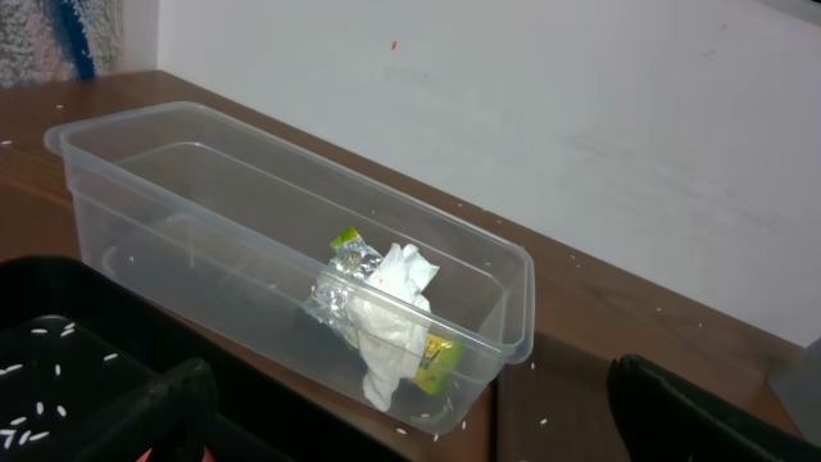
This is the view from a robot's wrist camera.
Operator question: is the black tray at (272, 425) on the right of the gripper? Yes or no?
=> no
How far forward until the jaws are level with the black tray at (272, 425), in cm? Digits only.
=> 9.1
